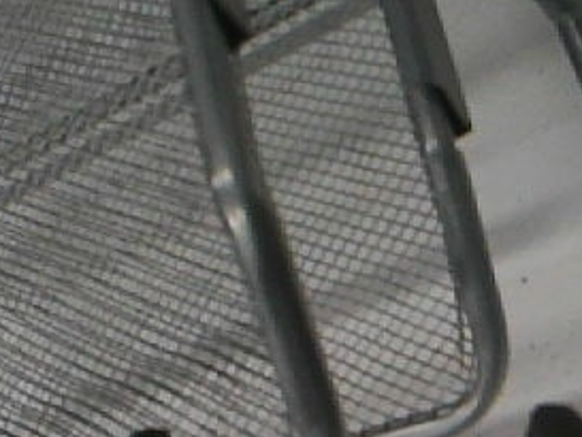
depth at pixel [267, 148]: 29.5 centimeters
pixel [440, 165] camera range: 18.2 centimeters
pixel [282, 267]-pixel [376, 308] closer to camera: Pixel [282, 267]
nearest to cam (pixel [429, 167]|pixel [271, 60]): Pixel [429, 167]
